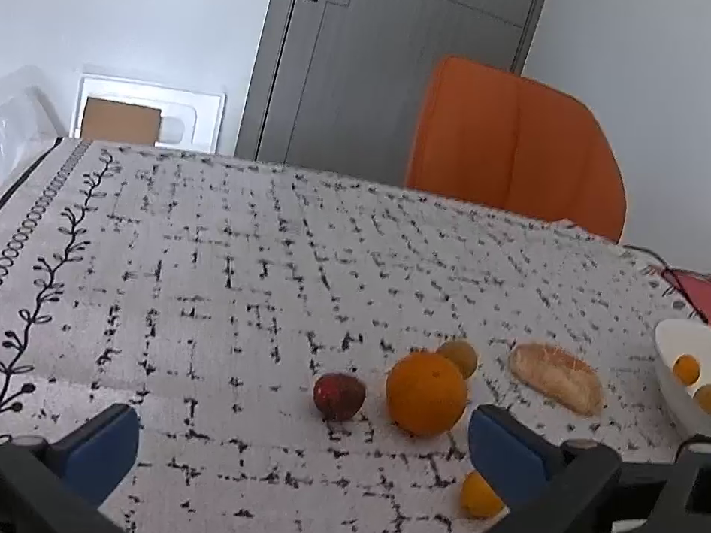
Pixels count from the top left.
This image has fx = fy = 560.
Query: Would the dark red fruit make it through a 10mm-wide passage? True or false?
Result: false
Query: Estimate, in the real 3D scene, the distance from the plate located at (676, 337) to the dark red fruit located at (338, 395).
Result: 320mm
Query: I need to know which of the plate and the dark red fruit is farther from the camera.
Result: the plate
